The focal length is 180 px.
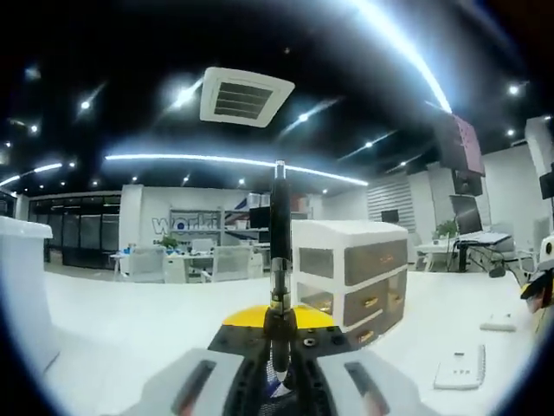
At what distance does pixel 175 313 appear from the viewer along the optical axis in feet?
1.437

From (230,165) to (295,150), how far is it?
5.289 ft

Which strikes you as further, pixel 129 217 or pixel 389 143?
pixel 129 217

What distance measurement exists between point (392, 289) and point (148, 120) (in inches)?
132.18

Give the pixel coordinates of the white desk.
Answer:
[130,329]

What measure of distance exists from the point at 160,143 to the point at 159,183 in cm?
211.3

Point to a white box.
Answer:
(22, 287)

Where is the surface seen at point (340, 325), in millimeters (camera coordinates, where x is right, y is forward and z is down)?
(94, 241, 164)

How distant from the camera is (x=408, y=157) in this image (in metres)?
3.537

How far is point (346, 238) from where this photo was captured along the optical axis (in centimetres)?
25.4

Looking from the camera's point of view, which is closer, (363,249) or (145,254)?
(363,249)

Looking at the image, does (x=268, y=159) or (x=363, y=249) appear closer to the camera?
(x=363, y=249)

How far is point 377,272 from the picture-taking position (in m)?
0.278

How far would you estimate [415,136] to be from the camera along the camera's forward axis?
266.2cm

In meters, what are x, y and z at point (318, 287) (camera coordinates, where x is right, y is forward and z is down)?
(0.068, 0.301, 0.117)

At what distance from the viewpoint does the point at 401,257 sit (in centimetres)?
32.4

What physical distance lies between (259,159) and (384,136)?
272.3 centimetres

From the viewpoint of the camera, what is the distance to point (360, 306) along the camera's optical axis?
0.828 ft

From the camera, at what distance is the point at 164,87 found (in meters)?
1.502
